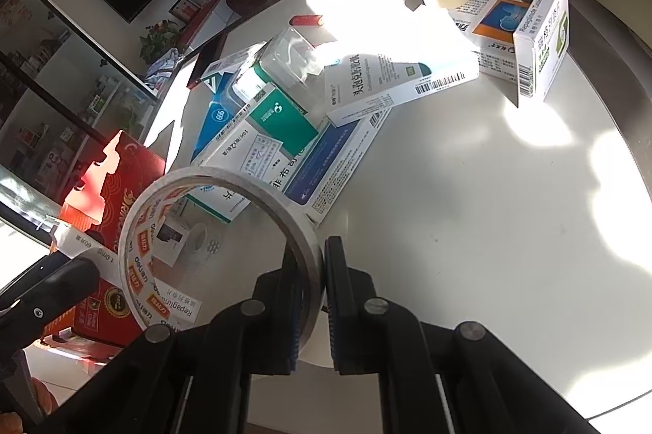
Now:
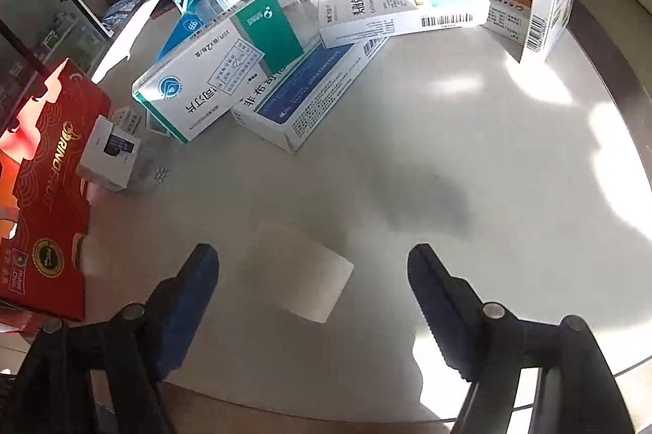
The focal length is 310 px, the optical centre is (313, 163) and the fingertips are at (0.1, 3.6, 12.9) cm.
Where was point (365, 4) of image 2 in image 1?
[363, 81]
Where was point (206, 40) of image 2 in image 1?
[229, 140]
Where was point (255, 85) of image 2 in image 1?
[279, 169]
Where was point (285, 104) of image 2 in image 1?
[305, 186]
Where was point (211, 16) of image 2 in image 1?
[232, 111]
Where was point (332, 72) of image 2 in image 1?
[343, 151]
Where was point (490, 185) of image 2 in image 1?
[486, 241]
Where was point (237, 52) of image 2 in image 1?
[258, 145]
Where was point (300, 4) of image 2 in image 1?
[308, 86]
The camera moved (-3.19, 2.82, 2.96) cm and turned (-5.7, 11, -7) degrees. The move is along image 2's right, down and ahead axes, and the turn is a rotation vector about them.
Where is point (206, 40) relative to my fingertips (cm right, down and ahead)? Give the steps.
Same point in image 1: (229, 140)
Lens distortion: too large to triangulate
Depth by eye ≈ 16.8 cm
Right of the camera ≈ -6.5 cm
Down from the camera ≈ -7.5 cm
Offset = (right, down, depth) − fingertips = (-6.5, -7.5, 16.8) − (0.1, 3.6, 12.9) = (-6.6, -11.1, 3.9) cm
Between the fingers? no
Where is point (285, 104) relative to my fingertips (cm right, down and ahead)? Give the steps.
Same point in image 1: (305, 186)
Lens distortion: small
Corrected for the turn = (305, 186) rotated by (5.7, -11, 7) degrees = (244, 150)
Parallax in y = 150 − 104 = 46 px
Pixels from centre = 150 − 163 = -13 px
Depth = (focal length × move down − pixels from centre × move ahead) ÷ parallax = (310 × 2.82 − (-13) × 2.96) ÷ 46 = (874.2 − (-38.48)) ÷ 46 = 912.68 ÷ 46 = 19.8 cm
Right of the camera = (x − centre x) × depth ÷ focal length = (285 − 313) × 19.8 ÷ 310 = -1.8 cm
Down from the camera = (y − centre y) × depth ÷ focal length = (104 − 163) × 19.8 ÷ 310 = -3.8 cm
Offset = (right, down, depth) − fingertips = (-1.8, -3.8, 19.8) − (0.1, 3.6, 12.9) = (-1.9, -7.4, 6.9) cm
Between the fingers? no
